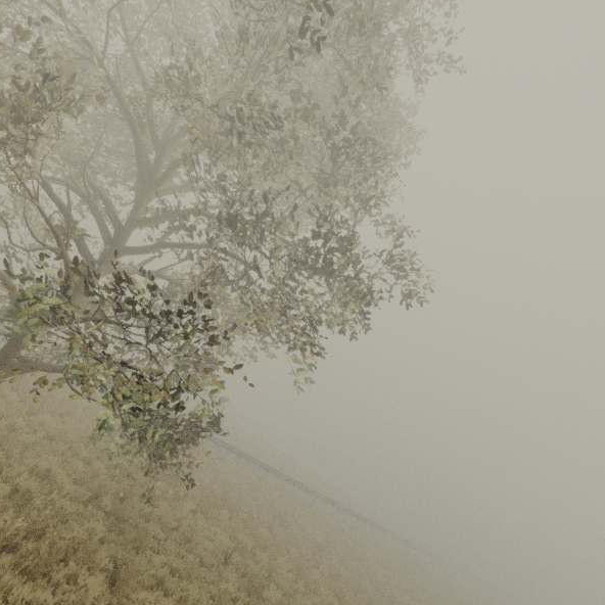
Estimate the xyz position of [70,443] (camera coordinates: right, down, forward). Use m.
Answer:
(-8.80, 5.31, 12.34)

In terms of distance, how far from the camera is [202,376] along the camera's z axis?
44.6 ft

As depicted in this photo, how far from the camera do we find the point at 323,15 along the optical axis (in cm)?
617

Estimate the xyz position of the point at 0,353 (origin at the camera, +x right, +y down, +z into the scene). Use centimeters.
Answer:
(-738, 123, 797)

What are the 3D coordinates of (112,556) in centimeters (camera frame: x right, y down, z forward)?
(-452, 604, 778)

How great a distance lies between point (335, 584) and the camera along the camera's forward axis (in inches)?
576

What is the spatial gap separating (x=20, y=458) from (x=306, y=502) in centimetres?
2263

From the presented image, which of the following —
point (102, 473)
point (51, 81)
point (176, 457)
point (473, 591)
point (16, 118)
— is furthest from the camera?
point (473, 591)

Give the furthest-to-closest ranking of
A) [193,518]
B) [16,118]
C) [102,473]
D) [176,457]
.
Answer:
[193,518]
[102,473]
[176,457]
[16,118]

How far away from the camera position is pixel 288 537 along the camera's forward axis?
647 inches

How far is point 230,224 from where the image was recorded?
7.33 m

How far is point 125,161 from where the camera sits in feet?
38.2

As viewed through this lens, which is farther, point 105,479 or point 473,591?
point 473,591

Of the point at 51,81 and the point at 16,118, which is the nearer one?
the point at 51,81

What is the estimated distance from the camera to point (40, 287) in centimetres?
502

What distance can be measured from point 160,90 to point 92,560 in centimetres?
1336

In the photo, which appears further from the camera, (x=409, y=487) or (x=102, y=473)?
(x=409, y=487)

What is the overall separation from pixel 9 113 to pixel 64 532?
8.88 metres

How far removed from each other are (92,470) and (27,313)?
8572mm

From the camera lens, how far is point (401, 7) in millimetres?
7664
